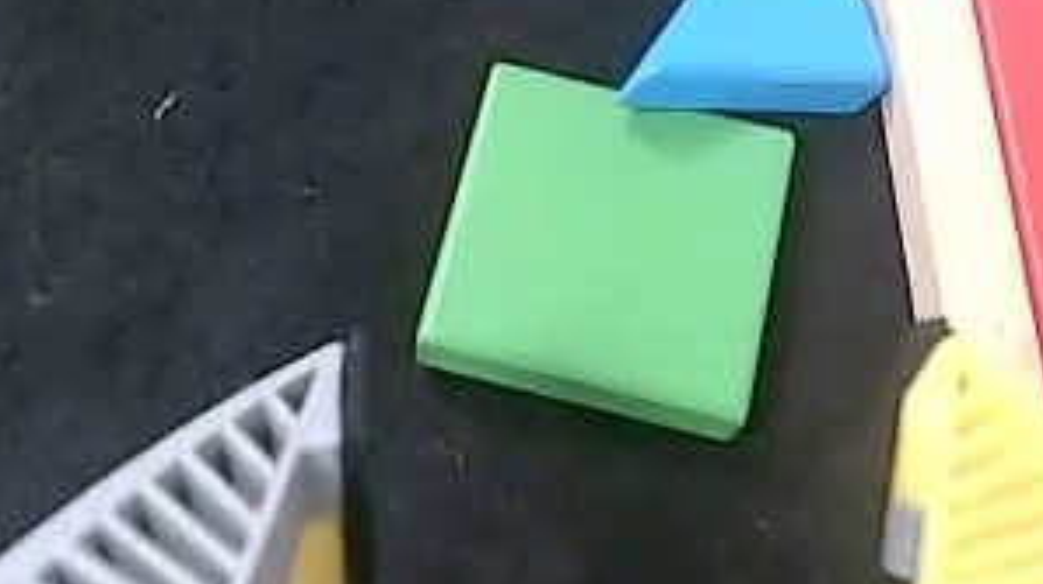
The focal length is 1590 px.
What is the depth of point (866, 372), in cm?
17.3
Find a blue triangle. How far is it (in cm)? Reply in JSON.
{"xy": [771, 33], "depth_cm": 18.4}
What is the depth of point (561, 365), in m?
0.163
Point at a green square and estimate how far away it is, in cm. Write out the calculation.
Location: (607, 243)
Opposite edges: (451, 210), (767, 289)
Size in pixels = √((767 − 451)² + (289 − 210)²) = 326 px
Real size ≈ 3.4 cm
Distance = focal length × real size ÷ size in pixels = 1590 × 3.4 ÷ 326 = 16.6 cm
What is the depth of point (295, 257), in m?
0.177
